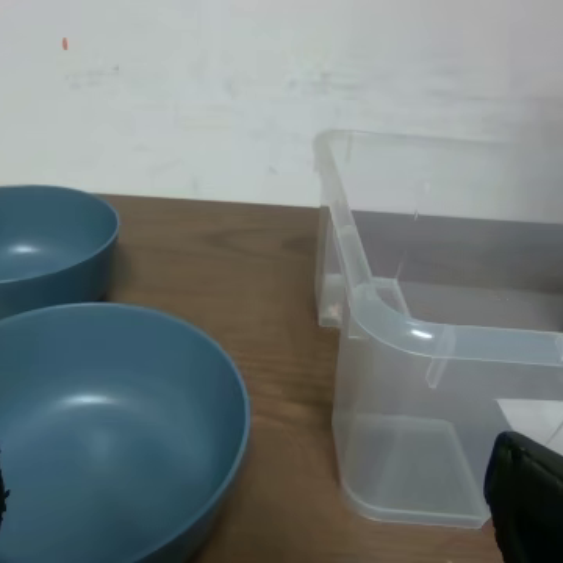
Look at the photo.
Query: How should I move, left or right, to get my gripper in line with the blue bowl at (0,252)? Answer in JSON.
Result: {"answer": "left"}
